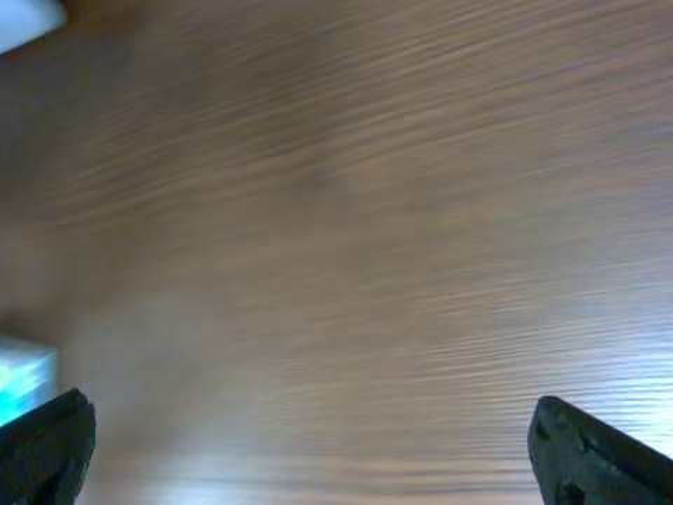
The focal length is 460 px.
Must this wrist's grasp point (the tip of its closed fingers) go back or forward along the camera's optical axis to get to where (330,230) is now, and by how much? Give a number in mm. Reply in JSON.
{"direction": "forward", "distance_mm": 116}

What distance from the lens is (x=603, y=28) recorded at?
0.562 ft

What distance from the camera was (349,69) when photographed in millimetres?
197

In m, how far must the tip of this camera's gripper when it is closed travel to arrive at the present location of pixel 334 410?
0.14

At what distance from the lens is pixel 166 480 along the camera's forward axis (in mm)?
261

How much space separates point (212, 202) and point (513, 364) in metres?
0.16

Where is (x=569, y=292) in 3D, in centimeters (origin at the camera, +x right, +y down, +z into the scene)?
(9.4, 1.6, 18.9)

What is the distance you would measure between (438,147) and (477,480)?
0.15 m

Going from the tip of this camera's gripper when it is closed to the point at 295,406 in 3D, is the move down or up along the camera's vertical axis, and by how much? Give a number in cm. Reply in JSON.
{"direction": "down", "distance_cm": 4.3}

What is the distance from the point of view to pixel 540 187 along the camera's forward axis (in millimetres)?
185

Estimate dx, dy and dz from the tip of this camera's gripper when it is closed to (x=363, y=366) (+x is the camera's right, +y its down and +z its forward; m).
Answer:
(0.018, 0.020, 0.122)

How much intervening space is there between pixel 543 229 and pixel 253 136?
0.437ft

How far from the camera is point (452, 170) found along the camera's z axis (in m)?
0.19

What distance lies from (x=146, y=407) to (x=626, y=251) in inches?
9.86

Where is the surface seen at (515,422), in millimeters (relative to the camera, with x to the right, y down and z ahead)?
(78, 74, 203)

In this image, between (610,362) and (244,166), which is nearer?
(610,362)

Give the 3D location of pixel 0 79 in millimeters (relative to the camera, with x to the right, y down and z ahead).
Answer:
(-193, -100, 248)

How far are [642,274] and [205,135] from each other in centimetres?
19.7

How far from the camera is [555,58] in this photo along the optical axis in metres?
0.18

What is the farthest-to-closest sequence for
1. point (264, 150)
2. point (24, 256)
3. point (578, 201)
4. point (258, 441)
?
point (24, 256), point (258, 441), point (264, 150), point (578, 201)

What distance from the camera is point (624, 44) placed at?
0.559ft

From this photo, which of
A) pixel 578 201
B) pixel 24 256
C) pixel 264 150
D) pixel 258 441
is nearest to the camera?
pixel 578 201

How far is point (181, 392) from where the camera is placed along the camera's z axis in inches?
9.76

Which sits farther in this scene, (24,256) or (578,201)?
(24,256)

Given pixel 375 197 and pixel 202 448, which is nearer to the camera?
pixel 375 197

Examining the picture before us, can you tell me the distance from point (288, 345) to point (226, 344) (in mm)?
35

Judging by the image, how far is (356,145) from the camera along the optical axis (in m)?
0.20
